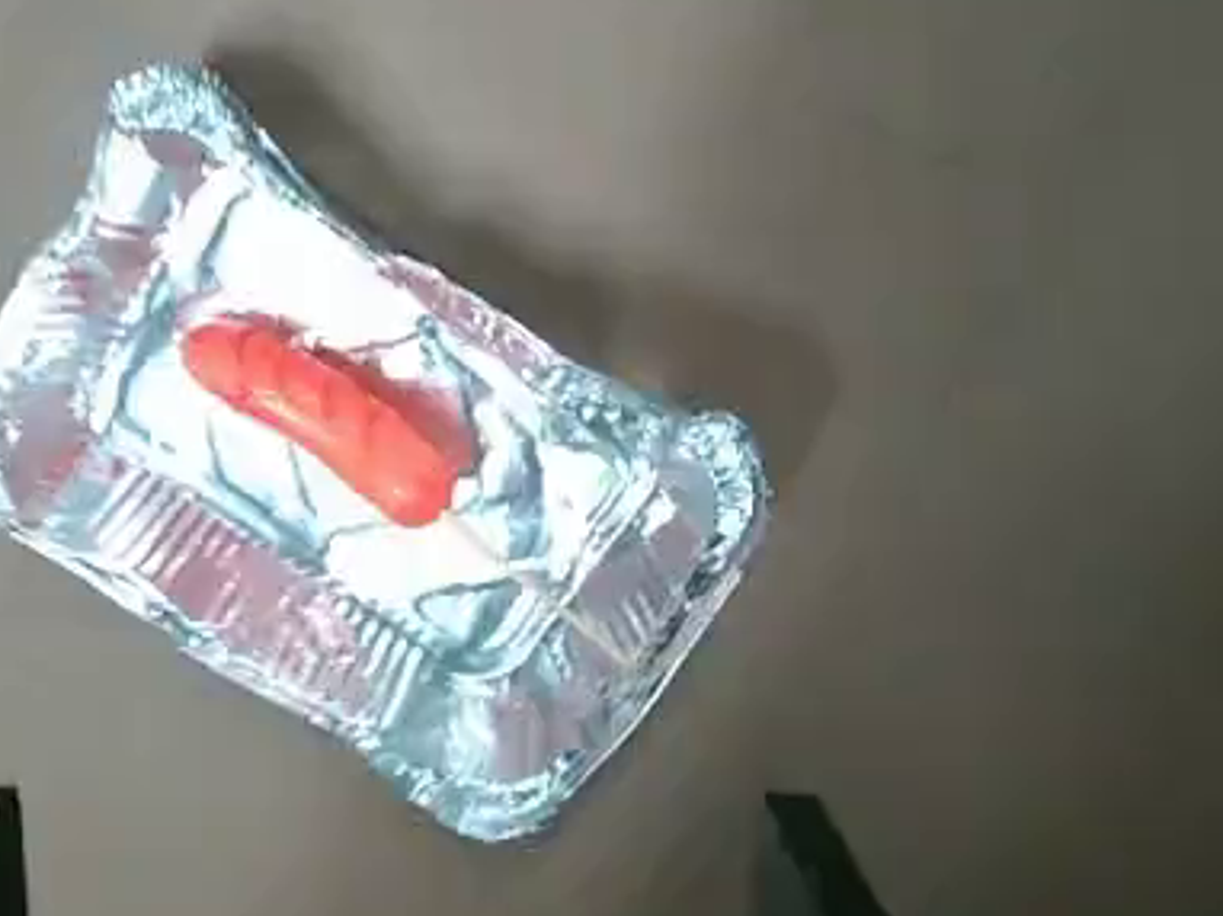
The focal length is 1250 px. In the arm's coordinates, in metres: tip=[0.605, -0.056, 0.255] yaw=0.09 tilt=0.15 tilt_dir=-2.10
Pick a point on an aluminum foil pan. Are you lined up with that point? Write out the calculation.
Aluminum foil pan: pixel (481, 648)
Spot straight below the gripper: (517, 385)
Offset right in the picture ~ -0.011 m
Offset up in the picture ~ -0.089 m
Picture right, in the arm's axes = (cos(yaw), sin(yaw)) = (cos(0.09), sin(0.09)) = (0.996, 0.090)
Picture up, in the arm's axes = (-sin(yaw), cos(yaw)) = (-0.090, 0.996)
Move = offset right * picture right + offset up * picture up = -0.011 * (0.996, 0.090) + (-0.089) * (-0.090, 0.996) = (-0.003, -0.090) m
New position = tip + move = (0.605, -0.056) + (-0.003, -0.090) = (0.602, -0.146) m
Distance to move = sqrt((-0.003)**2 + (-0.090)**2) = 0.090 m
Lined up (within 0.02 m)? 0.090 >= 0.02, so no
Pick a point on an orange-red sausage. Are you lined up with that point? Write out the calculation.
Orange-red sausage: pixel (254, 366)
Spot straight below the gripper: (517, 385)
Offset right in the picture ~ -0.083 m
Offset up in the picture ~ 0.003 m
Picture right, in the arm's axes = (cos(yaw), sin(yaw)) = (cos(0.09), sin(0.09)) = (0.996, 0.090)
Picture up, in the arm's axes = (-sin(yaw), cos(yaw)) = (-0.090, 0.996)
Move = offset right * picture right + offset up * picture up = -0.083 * (0.996, 0.090) + 0.003 * (-0.090, 0.996) = (-0.083, -0.004) m
New position = tip + move = (0.605, -0.056) + (-0.083, -0.004) = (0.522, -0.060) m
Distance to move = sqrt((-0.083)**2 + (-0.004)**2) = 0.083 m
Lined up (within 0.02 m)? 0.083 >= 0.02, so no
